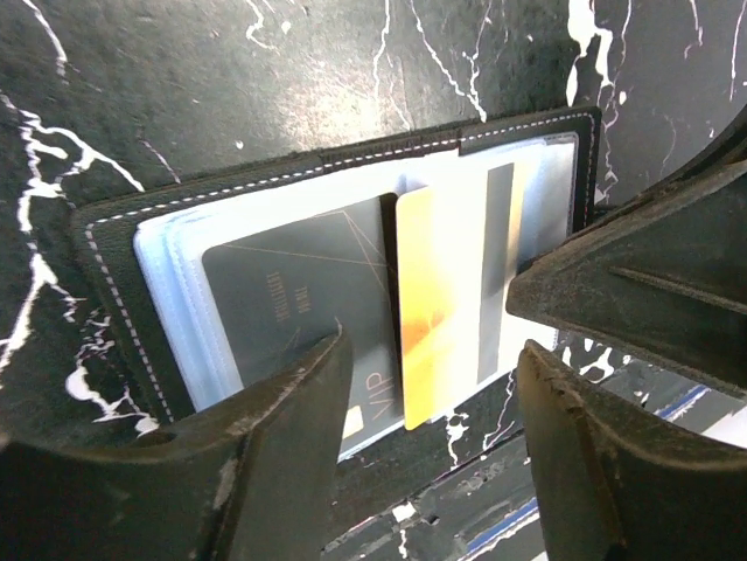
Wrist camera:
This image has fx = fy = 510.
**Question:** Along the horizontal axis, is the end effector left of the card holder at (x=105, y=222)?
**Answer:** nope

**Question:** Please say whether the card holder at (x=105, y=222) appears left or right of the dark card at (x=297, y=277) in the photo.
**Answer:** left

